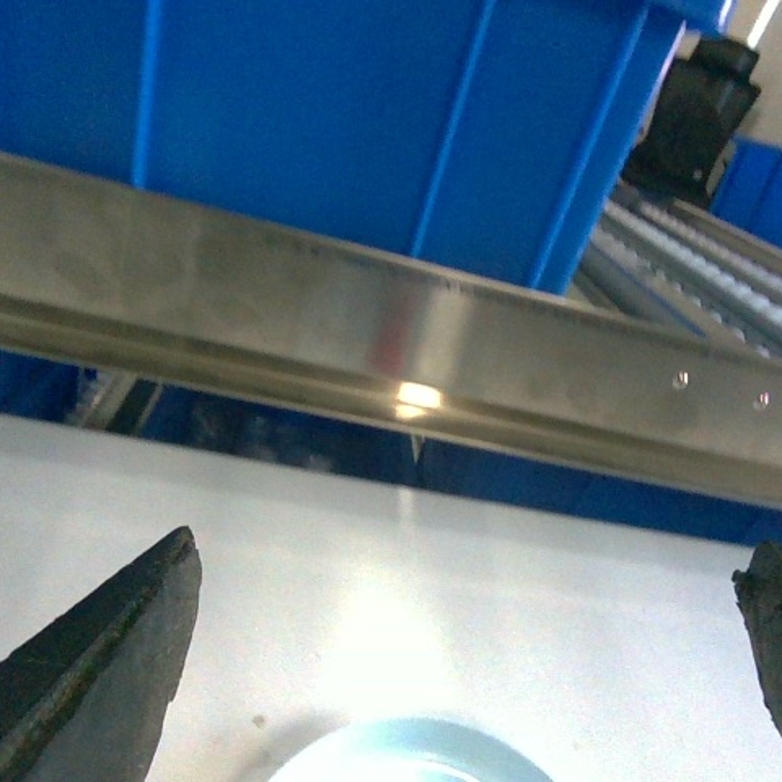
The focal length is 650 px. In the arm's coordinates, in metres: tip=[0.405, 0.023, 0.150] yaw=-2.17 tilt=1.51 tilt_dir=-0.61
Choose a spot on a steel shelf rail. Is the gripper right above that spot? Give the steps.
Steel shelf rail: at (12, 253)
Spot straight below the gripper: below the image
Offset right in the image ≈ -0.182 m
Offset up in the image ≈ 0.217 m
Image right, in the arm's axes = (cos(yaw), sin(yaw)) = (cos(-2.17), sin(-2.17)) = (-0.564, -0.826)
Image up, in the arm's axes = (-sin(yaw), cos(yaw)) = (0.826, -0.564)
Move = offset right * image right + offset up * image up = -0.182 * (-0.564, -0.826) + 0.217 * (0.826, -0.564) = (0.282, 0.028) m
Goal = tip + move = (0.405, 0.023) + (0.282, 0.028) = (0.687, 0.051) m
Length of the move = sqrt(0.282^2 + 0.028^2) = 0.283 m
Lined up (within 0.02 m)? 0.283 >= 0.02, so no
